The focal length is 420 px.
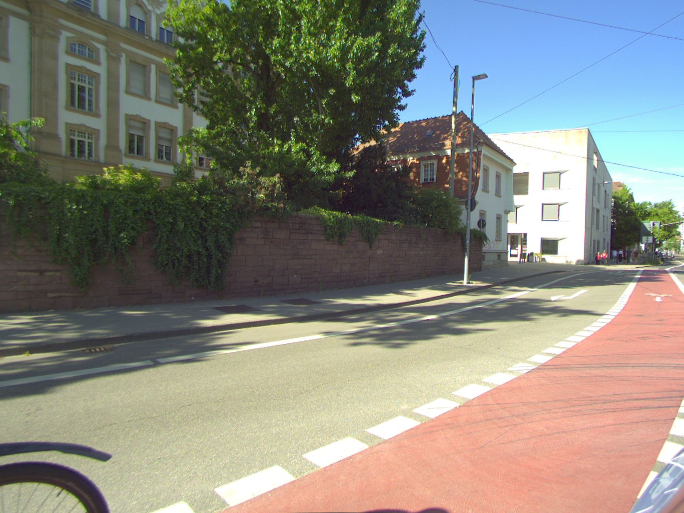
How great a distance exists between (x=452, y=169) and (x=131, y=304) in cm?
2029

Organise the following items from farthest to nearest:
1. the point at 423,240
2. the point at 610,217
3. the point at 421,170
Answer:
1. the point at 610,217
2. the point at 421,170
3. the point at 423,240

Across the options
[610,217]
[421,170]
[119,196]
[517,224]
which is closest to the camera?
[119,196]

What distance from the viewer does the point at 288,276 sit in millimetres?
12862

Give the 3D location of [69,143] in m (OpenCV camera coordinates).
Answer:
(-17.53, -6.95, 27.16)

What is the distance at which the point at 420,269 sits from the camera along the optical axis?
19616 millimetres

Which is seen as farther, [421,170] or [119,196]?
[421,170]

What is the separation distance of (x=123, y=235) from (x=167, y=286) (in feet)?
5.33

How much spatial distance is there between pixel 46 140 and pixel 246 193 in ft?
71.1

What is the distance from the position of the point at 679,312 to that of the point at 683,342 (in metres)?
4.38

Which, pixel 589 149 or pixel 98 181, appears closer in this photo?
pixel 98 181

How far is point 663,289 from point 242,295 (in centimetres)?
1607

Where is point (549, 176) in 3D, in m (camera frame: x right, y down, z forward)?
(22.45, -8.31, 45.76)

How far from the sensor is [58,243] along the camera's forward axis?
8.92 meters

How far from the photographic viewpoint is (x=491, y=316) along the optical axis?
10.1m

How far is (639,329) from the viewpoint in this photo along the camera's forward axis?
8486 millimetres

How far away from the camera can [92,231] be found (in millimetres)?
9193

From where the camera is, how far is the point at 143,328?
7.64 m

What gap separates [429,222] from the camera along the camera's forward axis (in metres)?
21.4

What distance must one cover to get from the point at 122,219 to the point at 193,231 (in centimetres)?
155

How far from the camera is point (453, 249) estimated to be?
2267 centimetres

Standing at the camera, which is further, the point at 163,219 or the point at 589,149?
the point at 589,149

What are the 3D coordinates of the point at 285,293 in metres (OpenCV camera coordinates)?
(-1.69, 1.05, 12.75)
